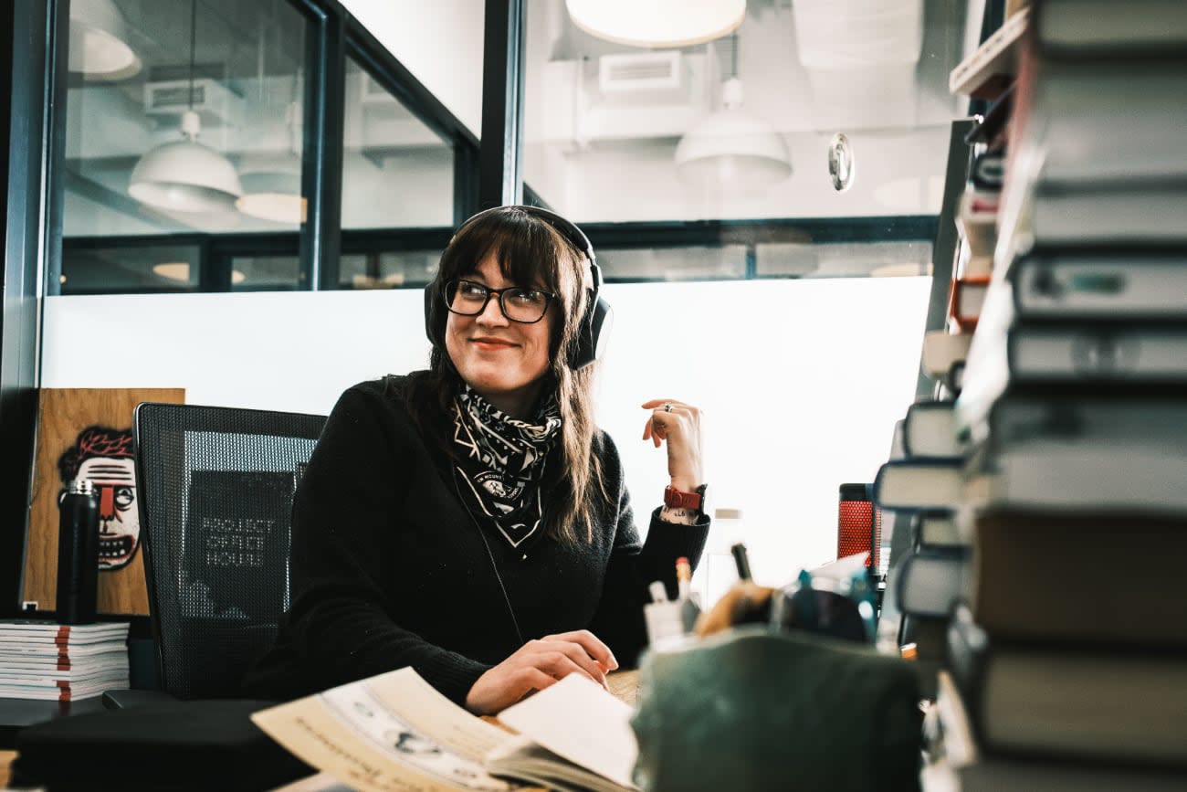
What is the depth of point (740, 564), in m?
0.583
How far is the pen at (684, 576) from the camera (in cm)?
59.5
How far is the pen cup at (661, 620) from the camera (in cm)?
52.5
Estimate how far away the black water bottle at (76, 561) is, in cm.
224.0
